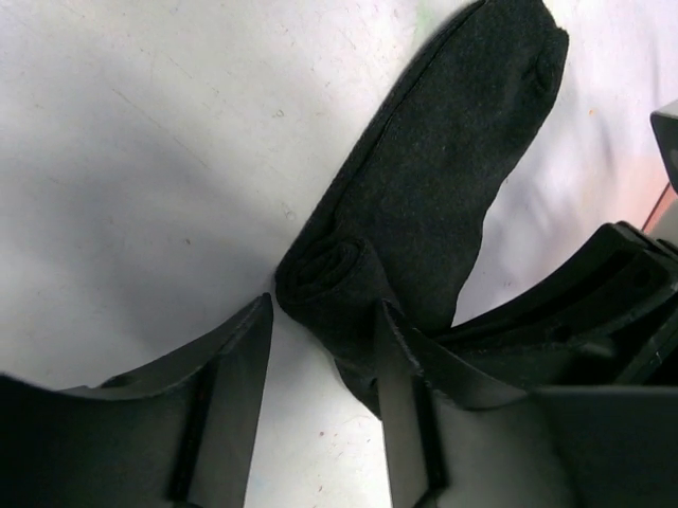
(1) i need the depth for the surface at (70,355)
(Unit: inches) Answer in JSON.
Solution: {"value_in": 4.6}
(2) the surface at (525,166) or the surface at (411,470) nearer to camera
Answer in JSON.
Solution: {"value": "surface at (411,470)"}
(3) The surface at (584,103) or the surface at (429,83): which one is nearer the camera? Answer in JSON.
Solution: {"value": "surface at (429,83)"}
